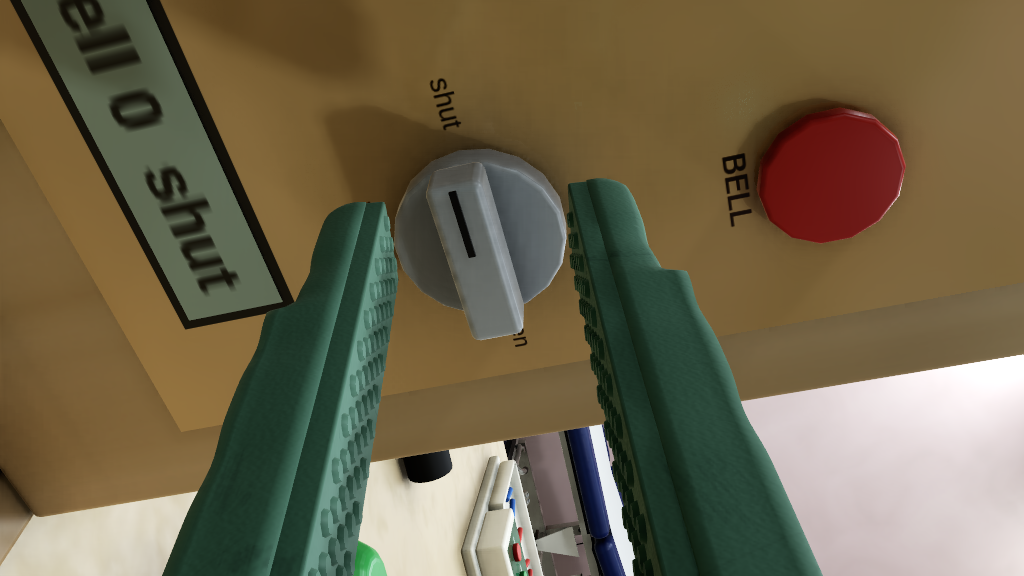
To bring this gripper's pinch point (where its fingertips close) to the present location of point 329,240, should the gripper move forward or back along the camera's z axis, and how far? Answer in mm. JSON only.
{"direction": "back", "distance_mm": 18}

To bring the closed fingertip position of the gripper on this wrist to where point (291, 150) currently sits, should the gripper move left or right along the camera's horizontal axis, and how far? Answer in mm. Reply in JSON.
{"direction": "left", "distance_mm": 45}

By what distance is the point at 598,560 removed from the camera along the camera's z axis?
11.307 feet

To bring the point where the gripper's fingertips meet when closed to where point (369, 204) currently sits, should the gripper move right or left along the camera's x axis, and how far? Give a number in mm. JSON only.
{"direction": "left", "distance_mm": 20}

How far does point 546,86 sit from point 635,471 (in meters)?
0.12

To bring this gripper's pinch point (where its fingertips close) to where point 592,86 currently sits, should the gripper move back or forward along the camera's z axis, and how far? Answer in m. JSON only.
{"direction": "forward", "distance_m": 0.027}

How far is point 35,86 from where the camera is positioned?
19.9 cm

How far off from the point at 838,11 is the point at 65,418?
0.739ft

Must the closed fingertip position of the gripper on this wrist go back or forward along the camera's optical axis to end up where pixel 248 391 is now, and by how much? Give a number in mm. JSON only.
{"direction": "back", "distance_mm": 56}

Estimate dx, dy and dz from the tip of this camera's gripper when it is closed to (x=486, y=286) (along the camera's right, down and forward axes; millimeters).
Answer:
(0, 10, 31)

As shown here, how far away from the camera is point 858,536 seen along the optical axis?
4293 mm

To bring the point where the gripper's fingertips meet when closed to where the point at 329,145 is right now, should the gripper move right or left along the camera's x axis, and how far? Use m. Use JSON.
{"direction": "left", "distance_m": 0.036}

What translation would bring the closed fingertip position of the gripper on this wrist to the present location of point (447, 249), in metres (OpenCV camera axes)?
(-0.008, 0.002, 0.026)

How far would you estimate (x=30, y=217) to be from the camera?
21.8 centimetres

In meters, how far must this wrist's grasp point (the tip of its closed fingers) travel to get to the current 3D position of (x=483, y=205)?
0.02

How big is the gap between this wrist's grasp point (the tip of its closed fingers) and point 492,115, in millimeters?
42

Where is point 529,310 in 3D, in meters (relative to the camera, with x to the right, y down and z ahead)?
(0.004, 0.006, 0.226)

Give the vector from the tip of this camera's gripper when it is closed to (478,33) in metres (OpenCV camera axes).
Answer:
(-0.001, -0.043, 0.022)

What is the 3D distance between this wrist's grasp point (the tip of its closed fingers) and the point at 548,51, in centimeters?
4.8

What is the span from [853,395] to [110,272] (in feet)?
14.02
